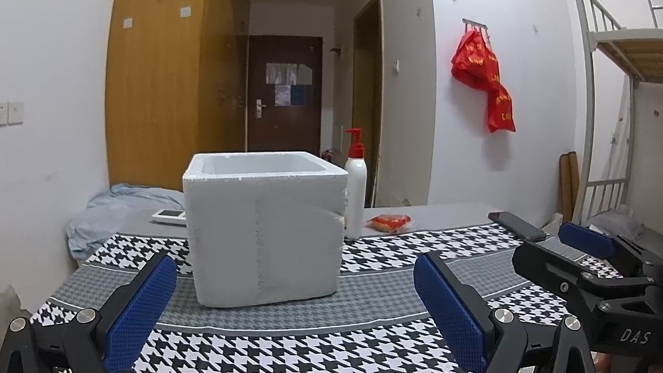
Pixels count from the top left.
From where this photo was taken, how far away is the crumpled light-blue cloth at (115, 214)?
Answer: 114.9 cm
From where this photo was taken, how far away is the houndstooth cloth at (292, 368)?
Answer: 22.1 cm
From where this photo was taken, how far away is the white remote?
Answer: 54.5 cm
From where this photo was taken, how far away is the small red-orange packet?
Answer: 53.6 cm
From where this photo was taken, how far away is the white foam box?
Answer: 29.5 cm
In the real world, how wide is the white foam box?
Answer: 17.3 cm
